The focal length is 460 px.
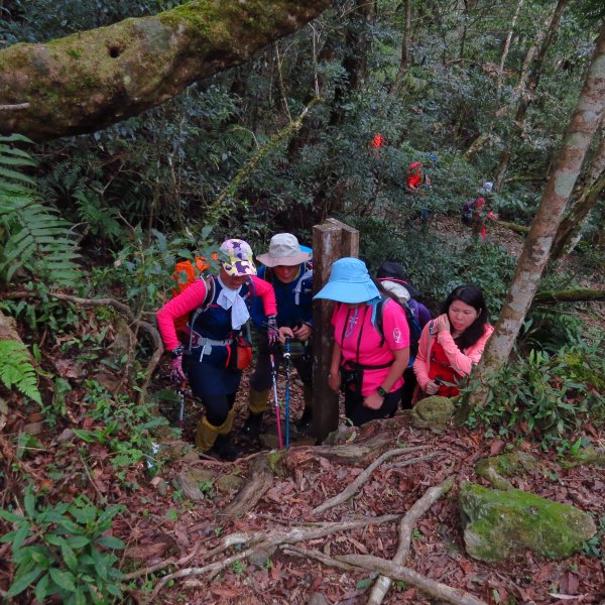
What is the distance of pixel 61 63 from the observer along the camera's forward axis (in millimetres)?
4312

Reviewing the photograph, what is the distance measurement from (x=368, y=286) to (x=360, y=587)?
88.2 inches

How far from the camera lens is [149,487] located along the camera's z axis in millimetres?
3186

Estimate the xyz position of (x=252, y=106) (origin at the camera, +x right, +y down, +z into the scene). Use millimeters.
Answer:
(-939, -3691, 8648)

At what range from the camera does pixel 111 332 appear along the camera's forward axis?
3.94 meters

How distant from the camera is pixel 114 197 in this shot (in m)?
6.36

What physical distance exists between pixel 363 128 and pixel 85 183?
14.9 feet

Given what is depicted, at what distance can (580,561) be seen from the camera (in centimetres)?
271

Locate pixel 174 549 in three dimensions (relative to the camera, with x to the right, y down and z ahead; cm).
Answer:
(-77, 149, 277)

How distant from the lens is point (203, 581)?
2602 millimetres

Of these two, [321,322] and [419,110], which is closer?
[321,322]

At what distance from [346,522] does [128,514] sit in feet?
4.56

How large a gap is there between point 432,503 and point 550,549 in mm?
715

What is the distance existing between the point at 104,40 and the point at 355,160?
4563mm

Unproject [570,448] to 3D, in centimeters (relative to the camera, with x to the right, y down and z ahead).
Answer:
(200, 109, 343)

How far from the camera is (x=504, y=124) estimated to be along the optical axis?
40.8ft

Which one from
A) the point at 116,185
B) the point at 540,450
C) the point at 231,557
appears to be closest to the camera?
the point at 231,557

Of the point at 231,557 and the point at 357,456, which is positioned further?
the point at 357,456

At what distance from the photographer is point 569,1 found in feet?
36.6

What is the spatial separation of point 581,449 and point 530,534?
1.03 metres

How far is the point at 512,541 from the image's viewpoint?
2754 mm

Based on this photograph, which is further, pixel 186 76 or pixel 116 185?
pixel 116 185

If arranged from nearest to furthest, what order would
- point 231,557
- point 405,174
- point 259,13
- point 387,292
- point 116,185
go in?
1. point 231,557
2. point 387,292
3. point 259,13
4. point 116,185
5. point 405,174
